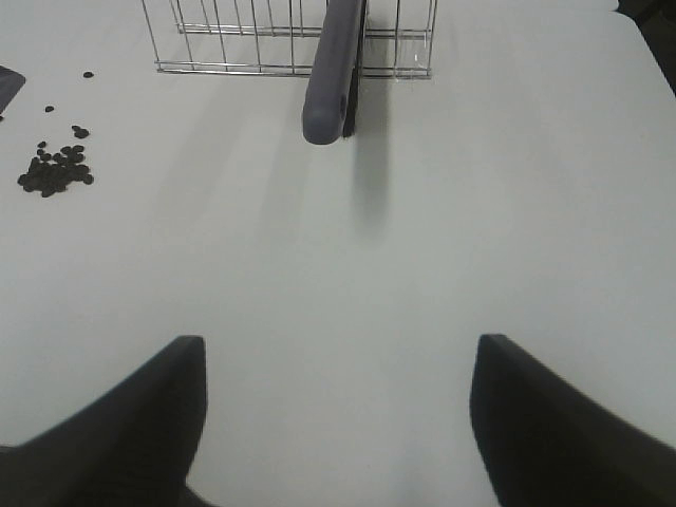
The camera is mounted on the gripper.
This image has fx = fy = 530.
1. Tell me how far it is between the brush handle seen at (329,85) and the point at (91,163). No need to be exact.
26 centimeters
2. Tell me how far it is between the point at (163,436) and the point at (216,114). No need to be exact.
49 centimeters
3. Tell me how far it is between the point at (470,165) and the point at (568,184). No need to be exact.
9 centimeters
